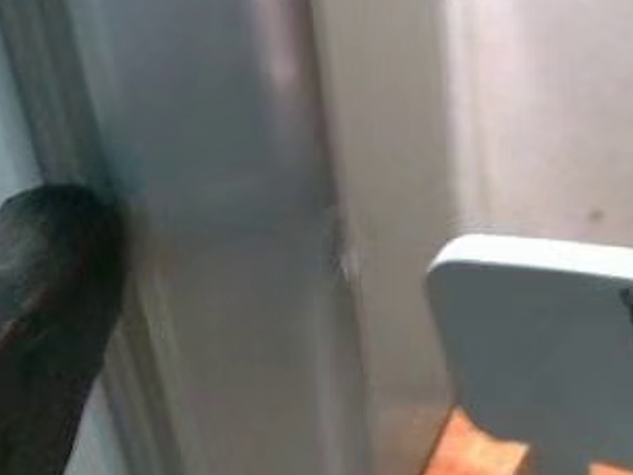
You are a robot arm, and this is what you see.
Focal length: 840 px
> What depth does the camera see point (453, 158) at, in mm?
Looks like 877 millimetres.
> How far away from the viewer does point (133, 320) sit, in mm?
105 millimetres.
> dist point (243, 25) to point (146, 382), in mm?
Roughly 47 millimetres in a straight line.
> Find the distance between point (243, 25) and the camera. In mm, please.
Depth: 100 millimetres.
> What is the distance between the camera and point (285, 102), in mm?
The depth is 112 millimetres.
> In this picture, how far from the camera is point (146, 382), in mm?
108 millimetres.
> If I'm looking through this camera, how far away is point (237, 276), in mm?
The camera is 109 millimetres from point (237, 276).
